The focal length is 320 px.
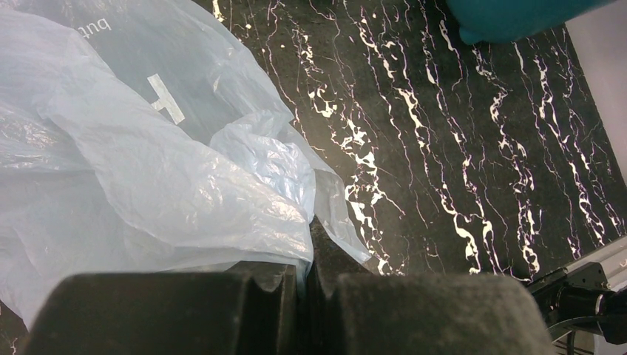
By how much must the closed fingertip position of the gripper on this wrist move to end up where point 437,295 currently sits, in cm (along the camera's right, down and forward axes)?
(1.5, -0.6, -11.7)

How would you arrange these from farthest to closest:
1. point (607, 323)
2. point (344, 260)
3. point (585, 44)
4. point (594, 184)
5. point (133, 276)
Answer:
point (585, 44)
point (594, 184)
point (607, 323)
point (344, 260)
point (133, 276)

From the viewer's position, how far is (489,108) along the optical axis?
50.5 centimetres

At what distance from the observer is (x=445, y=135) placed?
469mm

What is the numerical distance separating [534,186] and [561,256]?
11.7 centimetres

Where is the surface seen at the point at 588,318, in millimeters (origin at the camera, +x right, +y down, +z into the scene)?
(381, 187, 429)

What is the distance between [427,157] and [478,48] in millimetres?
222

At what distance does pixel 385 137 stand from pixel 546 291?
12.98 inches

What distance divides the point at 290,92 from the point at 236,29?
0.102 meters

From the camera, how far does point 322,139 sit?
0.410 metres

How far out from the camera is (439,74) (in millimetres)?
485

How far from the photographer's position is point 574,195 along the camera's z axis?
530mm

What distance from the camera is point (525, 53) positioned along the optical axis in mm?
550

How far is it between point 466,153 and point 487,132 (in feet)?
0.192

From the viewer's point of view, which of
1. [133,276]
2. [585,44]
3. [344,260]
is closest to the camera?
[133,276]

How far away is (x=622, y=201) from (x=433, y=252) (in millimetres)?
417

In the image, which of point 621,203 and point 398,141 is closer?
point 398,141

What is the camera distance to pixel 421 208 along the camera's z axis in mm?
437

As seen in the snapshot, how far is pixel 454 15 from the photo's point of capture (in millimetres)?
484

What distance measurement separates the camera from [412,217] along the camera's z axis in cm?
43.1

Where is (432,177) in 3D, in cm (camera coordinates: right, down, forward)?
(17.7, -0.4, 45.1)

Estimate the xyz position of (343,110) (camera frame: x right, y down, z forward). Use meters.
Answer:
(0.048, -0.093, 0.426)

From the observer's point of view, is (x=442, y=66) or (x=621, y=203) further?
(x=621, y=203)

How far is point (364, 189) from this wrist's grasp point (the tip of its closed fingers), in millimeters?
277

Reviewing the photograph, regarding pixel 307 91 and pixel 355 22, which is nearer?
pixel 307 91

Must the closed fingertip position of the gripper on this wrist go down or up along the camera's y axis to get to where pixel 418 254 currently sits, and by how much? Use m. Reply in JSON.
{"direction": "down", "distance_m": 0.081}

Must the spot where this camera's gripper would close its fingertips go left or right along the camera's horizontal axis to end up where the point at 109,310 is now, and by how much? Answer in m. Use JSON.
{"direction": "left", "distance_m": 0.017}
